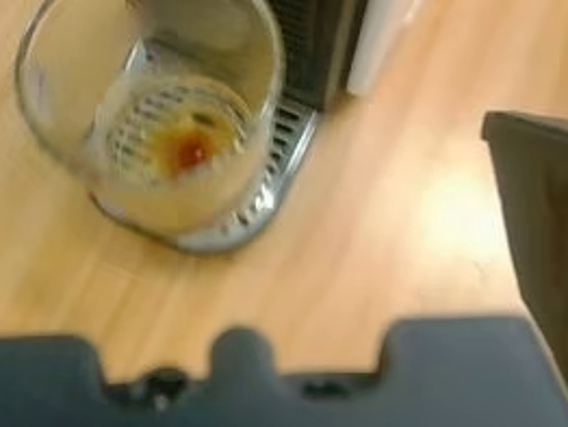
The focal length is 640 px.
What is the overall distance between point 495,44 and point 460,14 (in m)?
0.021

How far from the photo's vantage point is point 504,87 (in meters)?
0.289

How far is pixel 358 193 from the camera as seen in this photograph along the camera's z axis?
27.6 cm

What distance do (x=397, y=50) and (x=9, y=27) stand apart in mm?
179

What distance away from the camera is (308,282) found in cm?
26.7

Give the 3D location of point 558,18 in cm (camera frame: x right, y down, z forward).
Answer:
(12.2, -8.8, 29.8)

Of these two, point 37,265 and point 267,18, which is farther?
point 37,265

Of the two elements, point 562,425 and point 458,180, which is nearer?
point 562,425

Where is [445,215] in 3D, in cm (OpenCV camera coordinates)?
(6.7, 0.1, 27.5)

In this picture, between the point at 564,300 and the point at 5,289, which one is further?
the point at 5,289

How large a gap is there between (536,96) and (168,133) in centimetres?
16.2

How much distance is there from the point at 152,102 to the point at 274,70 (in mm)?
85

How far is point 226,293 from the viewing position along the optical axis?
26.5cm

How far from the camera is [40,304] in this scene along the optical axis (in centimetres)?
26.1

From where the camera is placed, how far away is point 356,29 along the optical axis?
214mm

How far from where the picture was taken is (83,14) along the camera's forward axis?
0.607ft

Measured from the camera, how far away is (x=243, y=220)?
0.247 meters

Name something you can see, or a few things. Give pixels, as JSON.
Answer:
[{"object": "glass", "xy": [159, 83]}]
